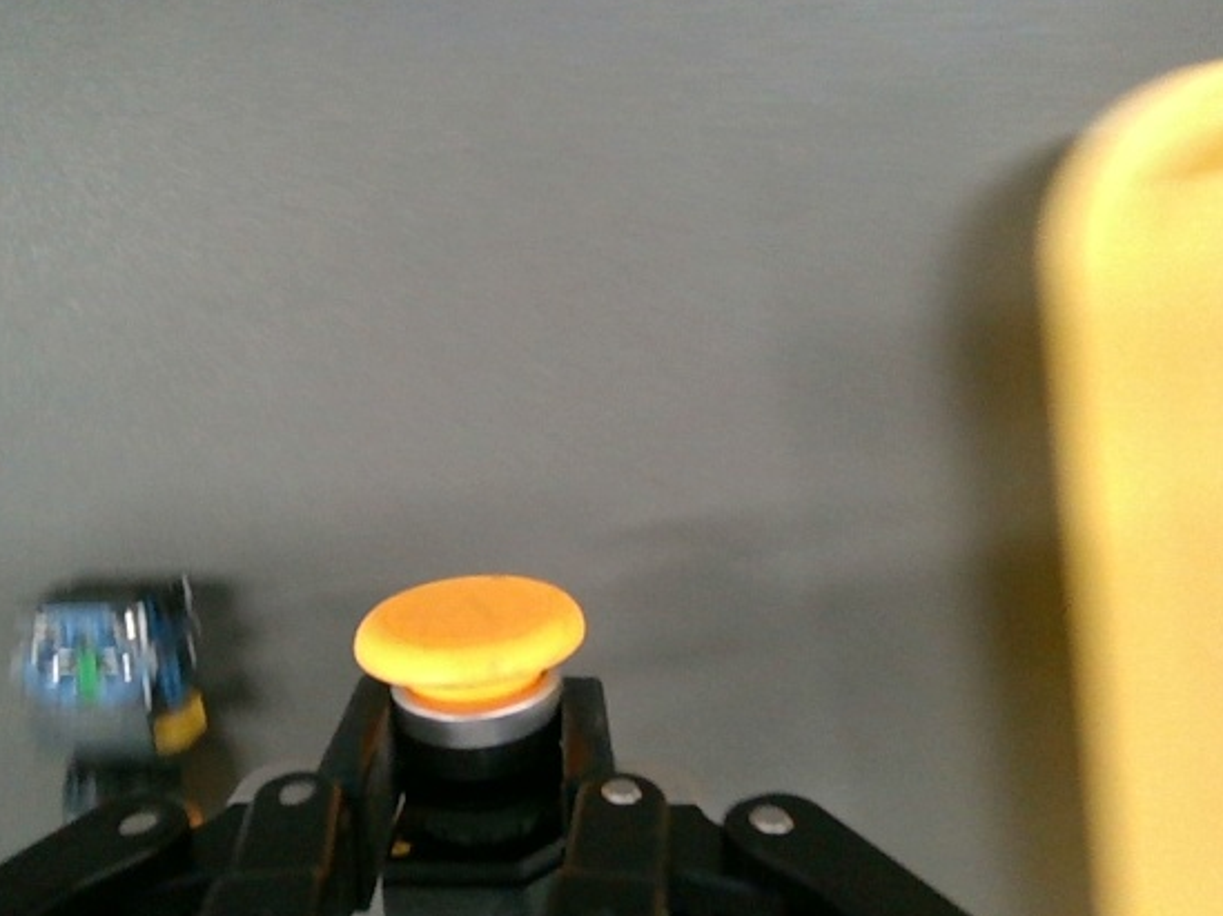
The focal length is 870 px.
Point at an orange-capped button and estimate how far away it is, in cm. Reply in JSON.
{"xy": [464, 642], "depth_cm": 13.6}
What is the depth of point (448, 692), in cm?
13.6
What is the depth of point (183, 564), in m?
0.242
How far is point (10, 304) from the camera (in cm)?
23.0
